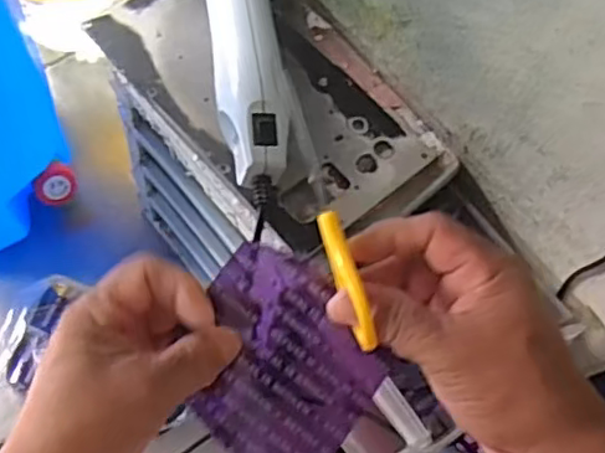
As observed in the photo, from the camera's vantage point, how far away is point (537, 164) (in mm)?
450

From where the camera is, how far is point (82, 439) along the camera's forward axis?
30.7 cm

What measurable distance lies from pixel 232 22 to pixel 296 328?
8.93 inches

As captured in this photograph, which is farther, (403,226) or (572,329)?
(572,329)

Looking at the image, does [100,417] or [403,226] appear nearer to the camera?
[100,417]

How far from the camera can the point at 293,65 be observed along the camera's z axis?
1.728ft

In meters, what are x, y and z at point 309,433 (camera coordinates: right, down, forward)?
(0.003, 0.100, 0.359)

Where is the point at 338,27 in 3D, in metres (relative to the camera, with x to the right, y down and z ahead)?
(0.025, -0.145, 0.546)

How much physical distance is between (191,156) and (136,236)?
297 mm

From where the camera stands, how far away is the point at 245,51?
478 millimetres

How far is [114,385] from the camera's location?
31.5 cm

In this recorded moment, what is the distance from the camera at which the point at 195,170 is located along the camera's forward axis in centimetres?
49.5

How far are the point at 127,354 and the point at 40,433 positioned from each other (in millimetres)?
49

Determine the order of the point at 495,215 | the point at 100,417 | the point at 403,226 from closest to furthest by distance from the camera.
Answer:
1. the point at 100,417
2. the point at 403,226
3. the point at 495,215

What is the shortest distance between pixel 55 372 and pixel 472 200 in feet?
1.024

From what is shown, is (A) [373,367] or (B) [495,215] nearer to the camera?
(A) [373,367]

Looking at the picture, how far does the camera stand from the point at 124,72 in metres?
0.514

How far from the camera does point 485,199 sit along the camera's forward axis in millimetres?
520

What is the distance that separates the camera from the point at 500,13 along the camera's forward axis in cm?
40.4

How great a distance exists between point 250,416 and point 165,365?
57mm

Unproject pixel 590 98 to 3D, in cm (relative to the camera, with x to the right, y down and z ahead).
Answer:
(14.5, -6.5, 38.5)

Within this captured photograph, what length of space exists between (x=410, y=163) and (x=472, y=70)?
0.080 meters

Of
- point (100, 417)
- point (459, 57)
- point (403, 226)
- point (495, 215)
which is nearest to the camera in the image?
point (100, 417)
